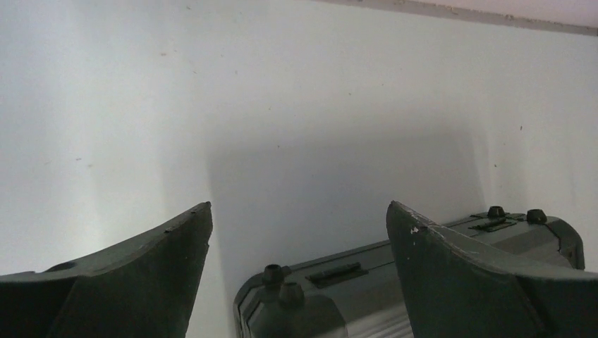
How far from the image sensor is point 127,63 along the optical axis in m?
0.220

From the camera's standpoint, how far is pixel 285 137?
0.893 feet

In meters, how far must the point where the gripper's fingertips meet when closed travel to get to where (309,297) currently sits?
0.077

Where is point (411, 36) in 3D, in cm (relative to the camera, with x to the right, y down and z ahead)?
(12.4, -15.0, 33.8)

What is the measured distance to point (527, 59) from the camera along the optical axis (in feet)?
1.412

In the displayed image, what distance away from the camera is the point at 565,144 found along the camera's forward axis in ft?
1.545

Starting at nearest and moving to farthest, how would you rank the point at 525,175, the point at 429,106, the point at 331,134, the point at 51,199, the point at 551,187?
the point at 51,199 < the point at 331,134 < the point at 429,106 < the point at 525,175 < the point at 551,187

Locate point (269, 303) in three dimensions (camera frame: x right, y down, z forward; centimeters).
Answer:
(-2.0, 8.5, 19.1)

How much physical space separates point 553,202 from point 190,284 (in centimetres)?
54.3

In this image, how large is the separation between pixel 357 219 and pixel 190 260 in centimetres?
20.9

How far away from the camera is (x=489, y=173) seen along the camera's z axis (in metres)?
0.390

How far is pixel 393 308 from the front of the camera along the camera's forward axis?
19.8 cm

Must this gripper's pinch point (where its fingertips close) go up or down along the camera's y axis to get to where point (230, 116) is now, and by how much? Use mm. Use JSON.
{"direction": "up", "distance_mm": 63}

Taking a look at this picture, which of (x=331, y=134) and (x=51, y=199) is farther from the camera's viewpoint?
(x=331, y=134)

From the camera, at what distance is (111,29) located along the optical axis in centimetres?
21.6

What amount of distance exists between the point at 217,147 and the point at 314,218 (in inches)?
4.25

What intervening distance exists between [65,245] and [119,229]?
1.28 inches

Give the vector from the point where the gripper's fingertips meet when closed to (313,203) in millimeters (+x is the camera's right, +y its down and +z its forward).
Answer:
(13, 13, 133)

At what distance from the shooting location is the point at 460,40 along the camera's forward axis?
0.372 m

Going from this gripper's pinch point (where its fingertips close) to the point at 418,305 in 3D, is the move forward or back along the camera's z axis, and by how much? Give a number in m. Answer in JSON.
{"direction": "back", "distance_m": 0.042}

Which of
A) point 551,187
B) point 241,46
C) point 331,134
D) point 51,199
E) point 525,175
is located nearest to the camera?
point 51,199

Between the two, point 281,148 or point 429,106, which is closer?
point 281,148

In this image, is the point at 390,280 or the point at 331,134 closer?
the point at 390,280

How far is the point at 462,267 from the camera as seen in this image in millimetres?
78

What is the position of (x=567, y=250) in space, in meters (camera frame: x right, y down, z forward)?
(0.255, 0.078, 0.288)

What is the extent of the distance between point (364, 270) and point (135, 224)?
0.571 ft

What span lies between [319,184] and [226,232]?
9.5cm
